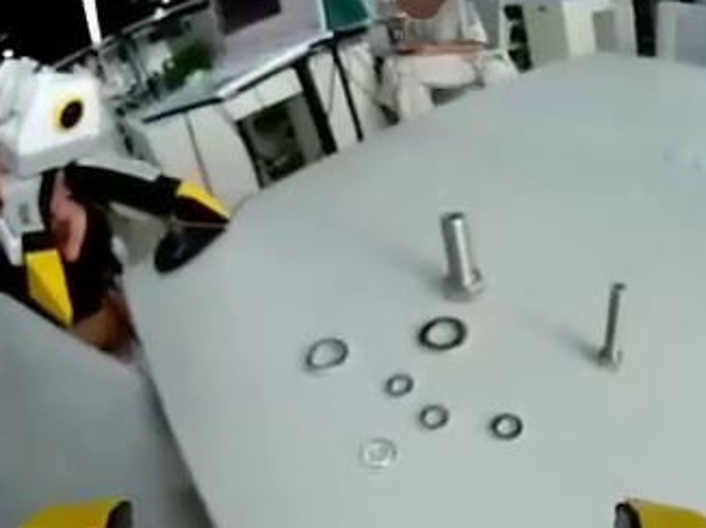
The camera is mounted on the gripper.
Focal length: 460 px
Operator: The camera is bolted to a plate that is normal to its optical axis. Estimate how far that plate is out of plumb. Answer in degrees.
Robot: ~31°
